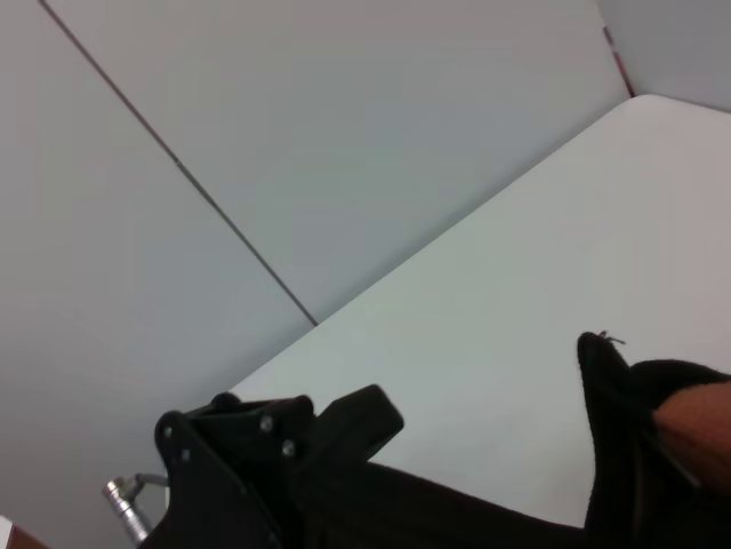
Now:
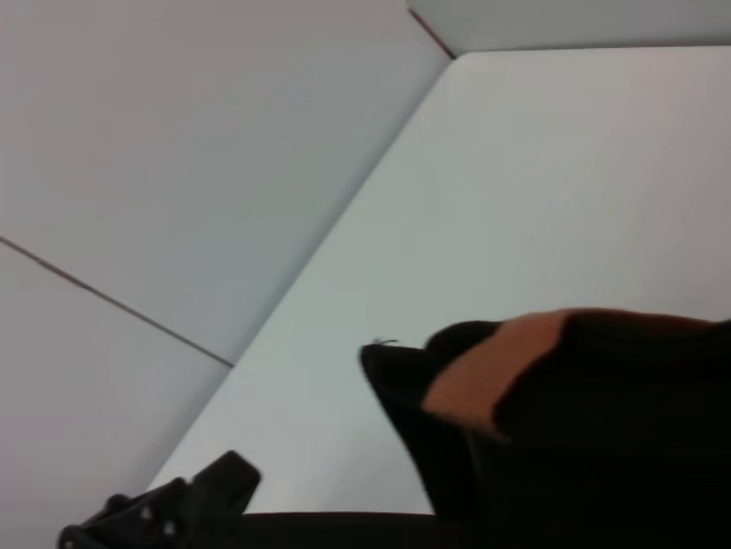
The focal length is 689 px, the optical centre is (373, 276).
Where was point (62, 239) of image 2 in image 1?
[205, 152]
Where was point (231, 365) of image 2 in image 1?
[315, 323]
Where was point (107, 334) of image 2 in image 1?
[215, 255]
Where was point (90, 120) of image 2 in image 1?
[270, 47]
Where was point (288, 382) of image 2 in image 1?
[370, 359]
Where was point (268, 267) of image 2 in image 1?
[381, 242]
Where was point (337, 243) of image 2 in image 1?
[456, 240]
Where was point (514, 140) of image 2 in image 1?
[683, 195]
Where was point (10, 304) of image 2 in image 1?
[139, 198]
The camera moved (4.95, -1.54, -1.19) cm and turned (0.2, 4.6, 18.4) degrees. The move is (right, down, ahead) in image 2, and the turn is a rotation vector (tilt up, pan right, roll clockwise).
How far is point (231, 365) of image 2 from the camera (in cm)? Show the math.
In image 1: (315, 323)
Lens distortion: small
Corrected for the turn = (315, 323) rotated by (-0.2, -4.6, -18.4) degrees = (278, 351)
Disparity in x = 278 − 231 = 47 px
Pixels from centre = 278 − 373 = -95 px
Depth = (focal length × move right − pixels from centre × move ahead) / disparity = (689 × 4.95 − (-95) × (-1.19)) / 47 = (3410.55 − 113.05) / 47 = 3297.5 / 47 = 70.2 cm
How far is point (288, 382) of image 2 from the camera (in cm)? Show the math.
In image 1: (370, 359)
Lens distortion: small
Corrected for the turn = (370, 359) rotated by (-0.2, -4.6, -18.4) degrees = (342, 367)
Disparity in x = 342 − 288 = 54 px
Pixels from centre = 342 − 373 = -31 px
Depth = (focal length × move right − pixels from centre × move ahead) / disparity = (689 × 4.95 − (-31) × (-1.19)) / 54 = (3410.55 − 36.89) / 54 = 3373.66 / 54 = 62.5 cm
